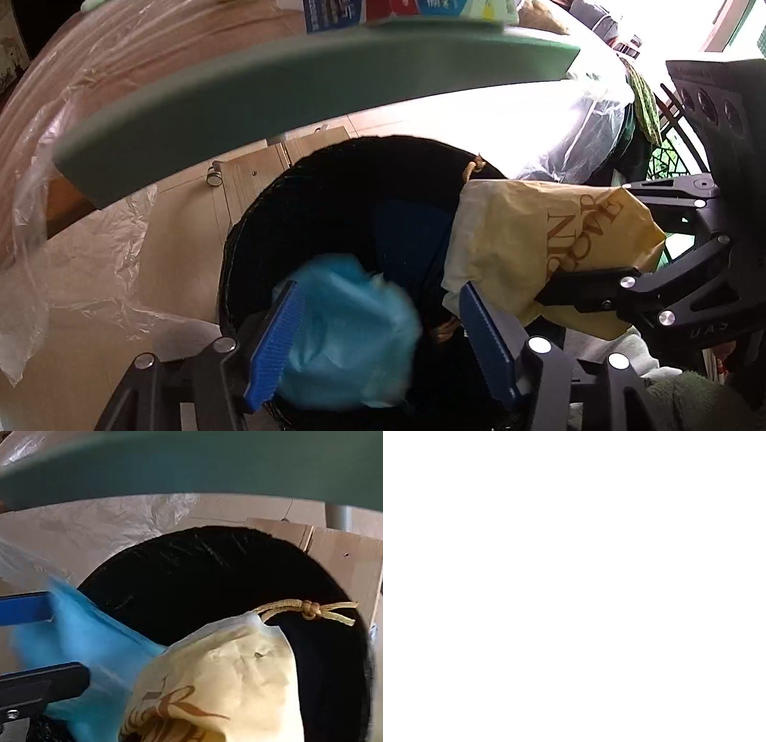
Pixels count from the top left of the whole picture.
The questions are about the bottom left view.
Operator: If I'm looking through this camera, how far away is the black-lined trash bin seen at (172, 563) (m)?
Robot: 0.257
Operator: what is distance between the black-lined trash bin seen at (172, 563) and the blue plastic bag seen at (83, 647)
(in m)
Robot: 0.105
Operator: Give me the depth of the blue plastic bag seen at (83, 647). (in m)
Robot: 0.179
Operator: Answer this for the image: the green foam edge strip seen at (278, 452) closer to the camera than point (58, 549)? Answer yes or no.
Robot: yes
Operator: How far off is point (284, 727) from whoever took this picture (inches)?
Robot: 3.1
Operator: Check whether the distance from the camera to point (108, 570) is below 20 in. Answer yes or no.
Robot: yes
